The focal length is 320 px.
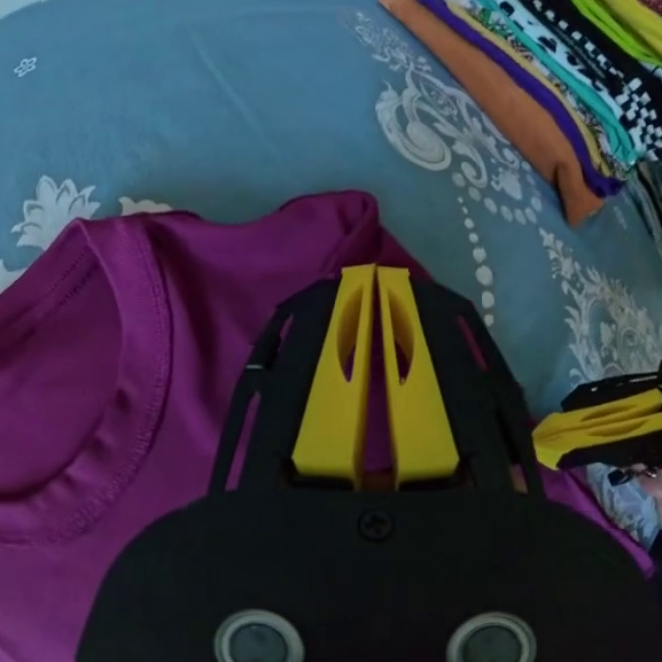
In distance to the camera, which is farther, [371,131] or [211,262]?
[371,131]

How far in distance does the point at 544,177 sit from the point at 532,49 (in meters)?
0.211

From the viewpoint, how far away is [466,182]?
0.348 m

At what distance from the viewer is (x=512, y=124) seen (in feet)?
1.222

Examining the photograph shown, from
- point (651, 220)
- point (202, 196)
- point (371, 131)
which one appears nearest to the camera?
point (202, 196)

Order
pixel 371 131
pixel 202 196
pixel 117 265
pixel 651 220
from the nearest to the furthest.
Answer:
pixel 117 265 < pixel 202 196 < pixel 371 131 < pixel 651 220

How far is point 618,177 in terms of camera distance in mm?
332

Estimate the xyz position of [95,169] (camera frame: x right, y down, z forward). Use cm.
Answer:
(-20.4, -12.4, 20.9)

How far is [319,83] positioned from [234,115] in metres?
0.116

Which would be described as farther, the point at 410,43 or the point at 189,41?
the point at 410,43

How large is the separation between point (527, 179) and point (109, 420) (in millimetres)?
580

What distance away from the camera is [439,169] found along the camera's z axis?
33.6cm

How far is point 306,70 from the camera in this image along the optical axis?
0.962 feet

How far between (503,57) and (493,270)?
1.102ft

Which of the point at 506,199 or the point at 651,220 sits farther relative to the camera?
the point at 651,220

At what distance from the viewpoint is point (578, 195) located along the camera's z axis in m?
0.369

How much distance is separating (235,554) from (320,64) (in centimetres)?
43.4

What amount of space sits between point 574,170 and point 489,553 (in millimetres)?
532

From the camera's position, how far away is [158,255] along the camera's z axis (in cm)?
19.8

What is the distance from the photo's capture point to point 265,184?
26.0 centimetres

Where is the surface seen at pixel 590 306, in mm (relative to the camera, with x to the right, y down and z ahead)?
(408, -25, 403)

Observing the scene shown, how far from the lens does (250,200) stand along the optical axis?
0.254m

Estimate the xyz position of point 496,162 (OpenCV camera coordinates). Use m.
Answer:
(0.237, -0.240, 0.380)
